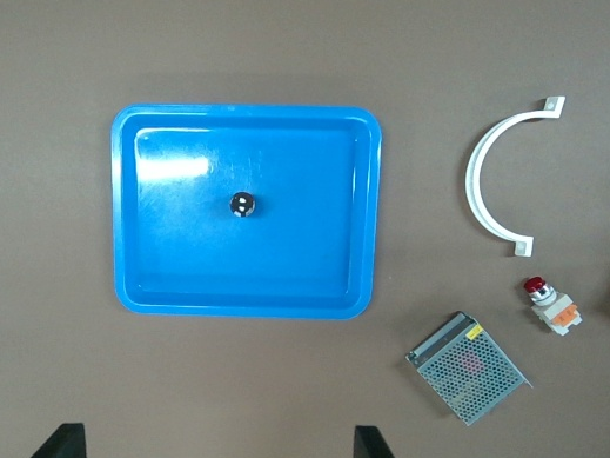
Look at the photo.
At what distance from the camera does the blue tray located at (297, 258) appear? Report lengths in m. 0.609 meters
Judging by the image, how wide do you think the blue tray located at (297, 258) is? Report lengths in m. 0.329 meters
